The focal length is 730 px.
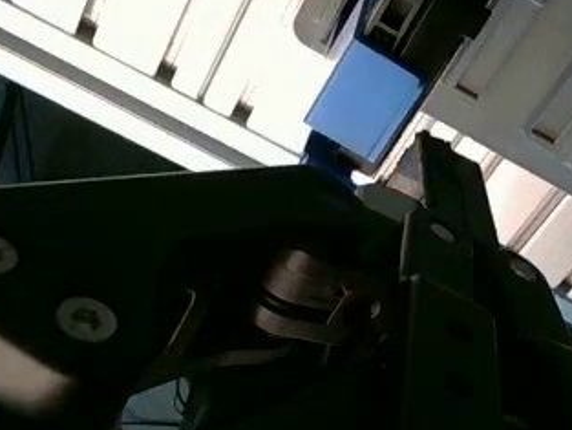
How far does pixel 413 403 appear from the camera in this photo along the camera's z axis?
0.08 meters

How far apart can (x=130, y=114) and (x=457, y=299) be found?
0.962 feet

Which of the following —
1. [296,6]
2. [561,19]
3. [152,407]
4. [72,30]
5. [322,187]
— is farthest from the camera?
[152,407]

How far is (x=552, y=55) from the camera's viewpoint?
12.35 inches

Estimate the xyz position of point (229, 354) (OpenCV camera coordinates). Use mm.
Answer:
(-9, 22, 114)

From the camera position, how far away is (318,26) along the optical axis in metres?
0.33

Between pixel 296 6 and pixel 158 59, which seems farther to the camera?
pixel 158 59

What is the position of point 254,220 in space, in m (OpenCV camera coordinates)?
(-0.004, 0.001, 0.108)

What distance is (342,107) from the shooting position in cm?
18.3

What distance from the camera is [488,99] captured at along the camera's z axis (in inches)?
12.95

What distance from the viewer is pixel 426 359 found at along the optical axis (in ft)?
0.28

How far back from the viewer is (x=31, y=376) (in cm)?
7.5

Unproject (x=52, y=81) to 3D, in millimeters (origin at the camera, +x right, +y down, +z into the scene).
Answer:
(-110, -64, 365)

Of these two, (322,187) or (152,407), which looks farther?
(152,407)

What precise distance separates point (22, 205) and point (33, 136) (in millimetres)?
1256

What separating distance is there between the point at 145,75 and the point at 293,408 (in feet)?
0.98

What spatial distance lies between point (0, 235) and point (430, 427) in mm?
53

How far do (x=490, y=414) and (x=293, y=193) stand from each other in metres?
0.05

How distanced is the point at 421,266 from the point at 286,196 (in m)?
0.02

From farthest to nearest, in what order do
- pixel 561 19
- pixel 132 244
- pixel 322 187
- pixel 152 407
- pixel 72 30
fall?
pixel 152 407
pixel 72 30
pixel 561 19
pixel 322 187
pixel 132 244

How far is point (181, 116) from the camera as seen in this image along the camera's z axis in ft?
1.20

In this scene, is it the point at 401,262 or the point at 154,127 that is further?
the point at 154,127

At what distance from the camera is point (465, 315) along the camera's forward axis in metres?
0.10
